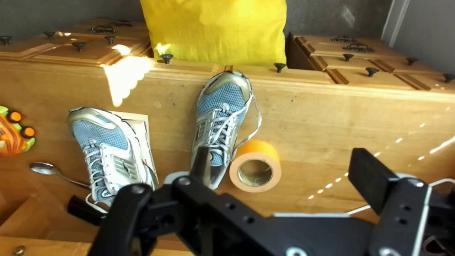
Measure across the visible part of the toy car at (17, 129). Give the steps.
Actual size ≈ 9.5 cm
Opposite edges: (17, 112), (17, 153)
Size in pixels = 153 − 112 = 41 px
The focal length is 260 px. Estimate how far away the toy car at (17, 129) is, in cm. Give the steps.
Depth = focal length × actual size ÷ size in pixels = 260 × 9.5 ÷ 41 = 60.2 cm
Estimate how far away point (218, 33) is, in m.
0.700
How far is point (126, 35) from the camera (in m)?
0.879
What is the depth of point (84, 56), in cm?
61.0
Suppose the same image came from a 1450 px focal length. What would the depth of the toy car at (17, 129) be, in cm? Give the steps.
Depth = focal length × actual size ÷ size in pixels = 1450 × 9.5 ÷ 41 = 336.0 cm
